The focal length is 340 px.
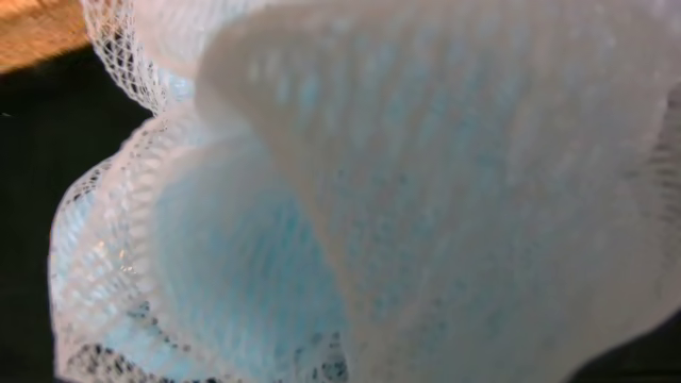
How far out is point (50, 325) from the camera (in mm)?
243

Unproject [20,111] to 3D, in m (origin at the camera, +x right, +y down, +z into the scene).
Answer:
(-0.196, -0.050, 0.213)

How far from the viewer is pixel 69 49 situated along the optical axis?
19.9cm

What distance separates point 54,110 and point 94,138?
2.8cm

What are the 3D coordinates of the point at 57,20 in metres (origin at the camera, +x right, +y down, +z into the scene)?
(-0.140, -0.086, 0.173)

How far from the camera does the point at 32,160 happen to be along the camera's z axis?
0.722ft

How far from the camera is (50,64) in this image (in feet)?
0.676

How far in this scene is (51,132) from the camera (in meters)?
0.217

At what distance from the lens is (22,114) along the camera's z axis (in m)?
0.214

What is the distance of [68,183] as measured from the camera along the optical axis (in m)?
0.224

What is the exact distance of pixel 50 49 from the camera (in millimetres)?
194

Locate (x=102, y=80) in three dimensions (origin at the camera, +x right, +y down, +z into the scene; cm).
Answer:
(-14.4, -6.9, 21.2)

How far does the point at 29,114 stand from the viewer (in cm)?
21.4
